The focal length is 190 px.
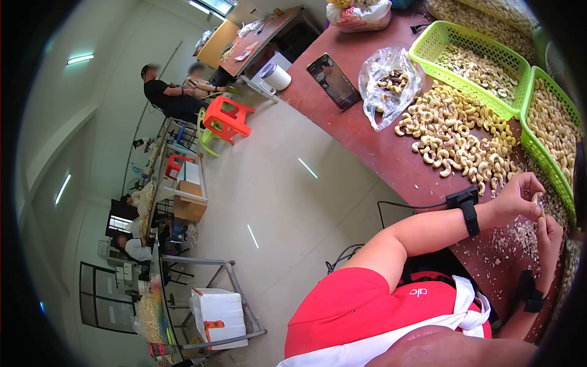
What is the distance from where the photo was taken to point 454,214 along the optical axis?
0.754 feet

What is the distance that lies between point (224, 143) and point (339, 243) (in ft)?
6.420

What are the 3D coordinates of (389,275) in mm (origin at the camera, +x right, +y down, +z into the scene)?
(124, 130, 224)

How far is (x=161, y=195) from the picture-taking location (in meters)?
1.672

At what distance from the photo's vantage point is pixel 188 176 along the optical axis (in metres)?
2.392

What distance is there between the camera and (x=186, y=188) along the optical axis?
83.69 inches

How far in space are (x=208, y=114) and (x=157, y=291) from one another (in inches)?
66.09

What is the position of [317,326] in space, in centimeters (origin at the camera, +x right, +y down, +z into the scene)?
(1.4, 13.8, 14.4)

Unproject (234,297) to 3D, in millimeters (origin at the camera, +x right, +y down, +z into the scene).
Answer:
(-491, 822, 1123)

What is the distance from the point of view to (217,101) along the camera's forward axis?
65.12 inches

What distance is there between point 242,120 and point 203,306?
177.4 centimetres

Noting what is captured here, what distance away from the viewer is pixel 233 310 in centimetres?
106.8

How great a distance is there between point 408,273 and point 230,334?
1.301 m

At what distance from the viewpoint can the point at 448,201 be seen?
0.890ft

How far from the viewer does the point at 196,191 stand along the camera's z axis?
2.247m

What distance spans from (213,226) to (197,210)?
0.369m

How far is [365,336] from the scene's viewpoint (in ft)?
0.437

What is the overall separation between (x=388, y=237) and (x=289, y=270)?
3.410ft
